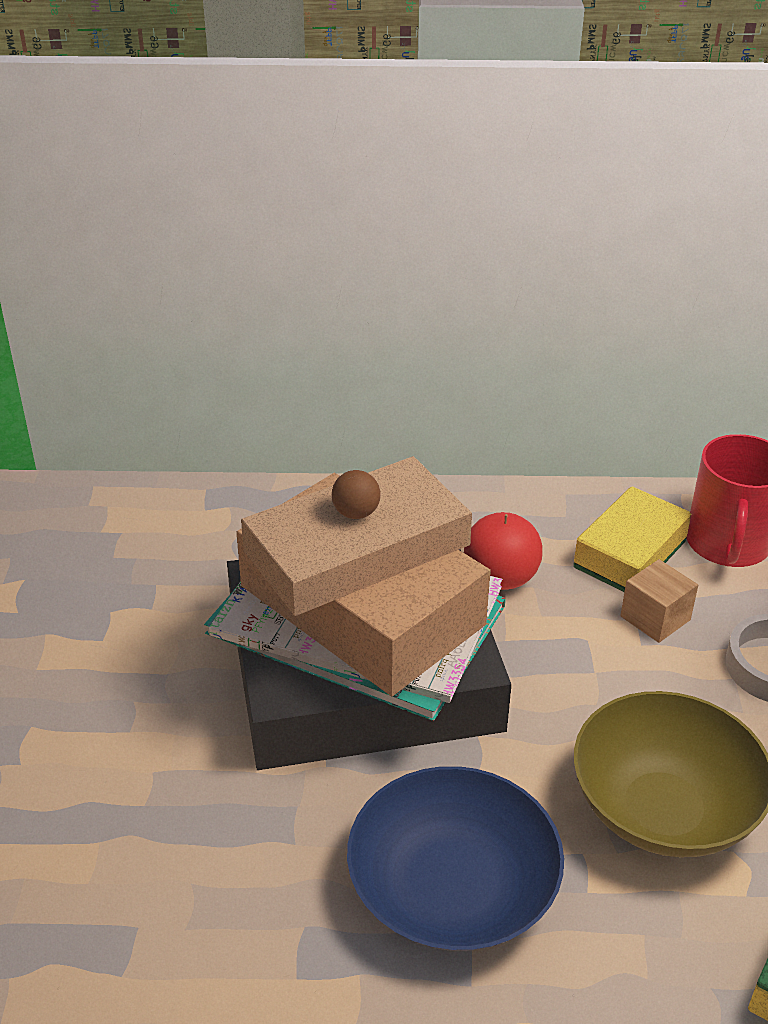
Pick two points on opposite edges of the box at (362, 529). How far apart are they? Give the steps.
Real size ≈ 17.3 cm
Endpoints: (259, 570), (451, 494)
Apparent size = √((451 − 259)² + (570 − 494)²) = 206 px
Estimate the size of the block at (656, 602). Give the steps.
Real size ≈ 6.6 cm
Endpoints: (639, 629), (677, 571)
Apparent size = √((677 − 639)² + (629 − 571)²) = 69 px
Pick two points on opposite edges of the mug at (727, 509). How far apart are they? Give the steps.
Real size ≈ 13.5 cm
Endpoints: (727, 435), (727, 565)
Apparent size = 565 − 435 = 130 px
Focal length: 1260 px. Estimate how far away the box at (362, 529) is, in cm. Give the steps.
Distance from the camera = focal length × real size / apparent size = 1260 × 17.3 / 206 = 105.8 cm
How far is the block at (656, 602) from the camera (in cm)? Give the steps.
Distance from the camera = focal length × real size / apparent size = 1260 × 6.6 / 69 = 120.5 cm
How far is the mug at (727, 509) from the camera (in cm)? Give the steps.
Distance from the camera = focal length × real size / apparent size = 1260 × 13.5 / 130 = 130.8 cm
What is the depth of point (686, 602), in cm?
117.4
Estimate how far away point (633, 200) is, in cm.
137.0
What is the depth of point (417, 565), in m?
1.036
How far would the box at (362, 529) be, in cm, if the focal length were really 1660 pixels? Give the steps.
Distance from the camera = focal length × real size / apparent size = 1660 × 17.3 / 206 = 139.4 cm
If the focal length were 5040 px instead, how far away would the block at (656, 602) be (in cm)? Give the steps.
Distance from the camera = focal length × real size / apparent size = 5040 × 6.6 / 69 = 482.1 cm
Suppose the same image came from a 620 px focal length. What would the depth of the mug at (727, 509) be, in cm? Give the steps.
Distance from the camera = focal length × real size / apparent size = 620 × 13.5 / 130 = 64.4 cm
